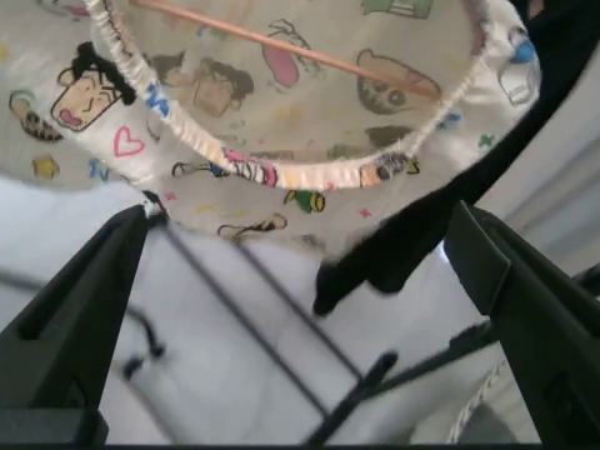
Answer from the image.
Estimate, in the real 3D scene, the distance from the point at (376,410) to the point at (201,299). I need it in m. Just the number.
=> 0.551
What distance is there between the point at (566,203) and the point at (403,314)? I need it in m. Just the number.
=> 0.549
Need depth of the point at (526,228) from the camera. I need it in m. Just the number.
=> 1.283
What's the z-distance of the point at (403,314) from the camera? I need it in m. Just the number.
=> 1.278
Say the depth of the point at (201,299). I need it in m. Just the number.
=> 1.078
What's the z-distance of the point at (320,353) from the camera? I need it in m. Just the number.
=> 1.112
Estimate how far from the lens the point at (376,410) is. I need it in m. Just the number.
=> 1.083
